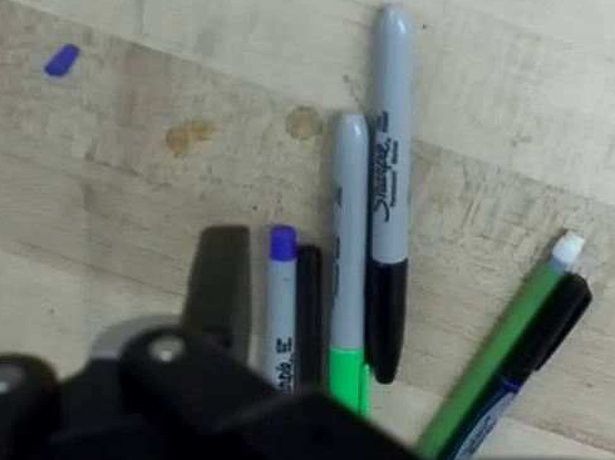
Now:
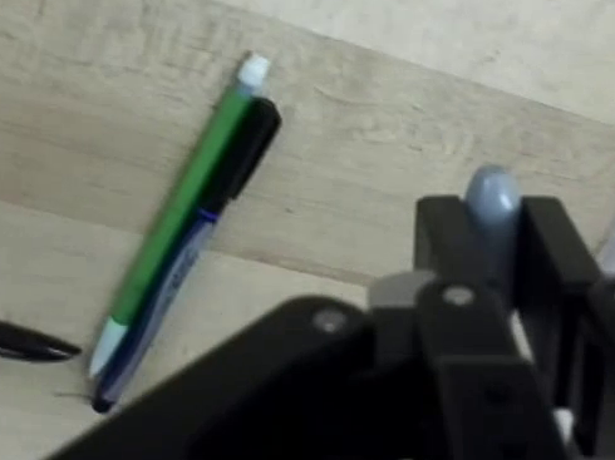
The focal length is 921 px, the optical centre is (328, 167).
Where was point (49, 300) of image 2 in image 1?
hidden
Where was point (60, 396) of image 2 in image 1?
out of view
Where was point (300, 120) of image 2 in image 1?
[610, 297]
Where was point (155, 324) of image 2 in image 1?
out of view
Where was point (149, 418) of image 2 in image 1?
on the gripper
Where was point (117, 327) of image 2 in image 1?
out of view
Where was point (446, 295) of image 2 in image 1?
on the gripper
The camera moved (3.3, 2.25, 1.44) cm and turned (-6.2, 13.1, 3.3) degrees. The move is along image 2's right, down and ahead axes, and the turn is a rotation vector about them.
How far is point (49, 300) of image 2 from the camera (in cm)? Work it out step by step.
Same point in image 1: hidden, so can't triangulate
Depth by eye ≈ 34.3 cm
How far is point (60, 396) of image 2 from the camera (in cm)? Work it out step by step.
Same point in image 1: out of view, so can't triangulate
Depth by eye ≈ 36.5 cm
